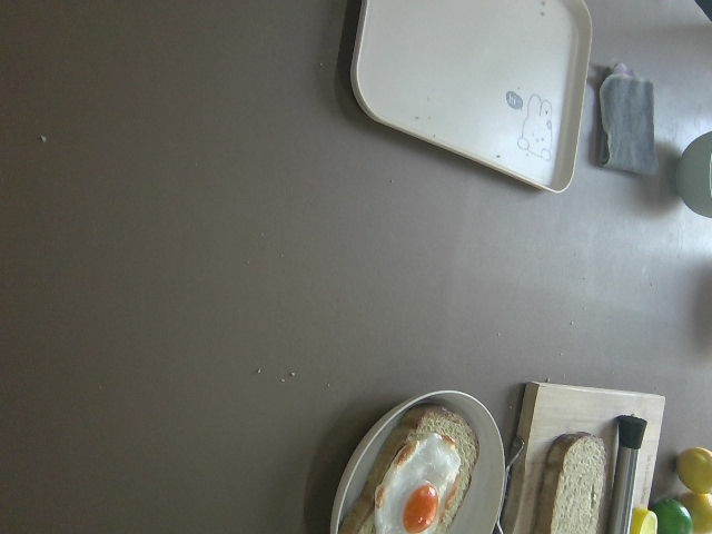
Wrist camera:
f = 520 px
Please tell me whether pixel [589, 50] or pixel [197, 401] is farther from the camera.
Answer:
pixel [589, 50]
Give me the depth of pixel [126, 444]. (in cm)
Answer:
31.6
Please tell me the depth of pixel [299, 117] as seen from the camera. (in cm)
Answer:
37.4
